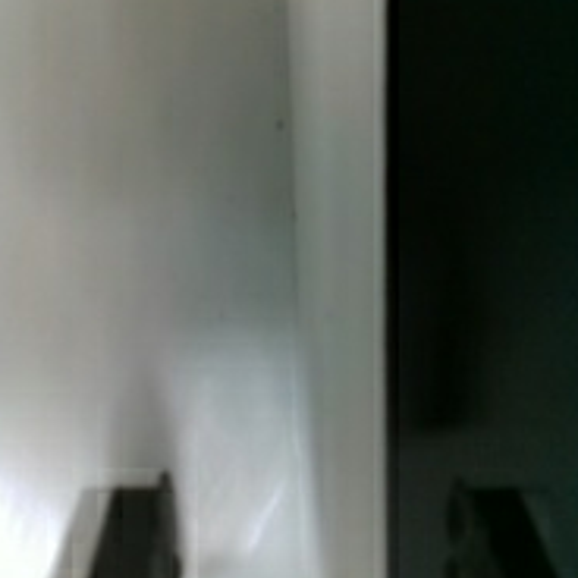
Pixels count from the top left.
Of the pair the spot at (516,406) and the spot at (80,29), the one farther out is the spot at (516,406).
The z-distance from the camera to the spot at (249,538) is 0.09 meters.
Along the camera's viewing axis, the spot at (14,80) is 0.07 meters out.
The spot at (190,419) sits 0.08 meters from the camera.
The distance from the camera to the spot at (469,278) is 0.09 meters.
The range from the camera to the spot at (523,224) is 0.09 meters.
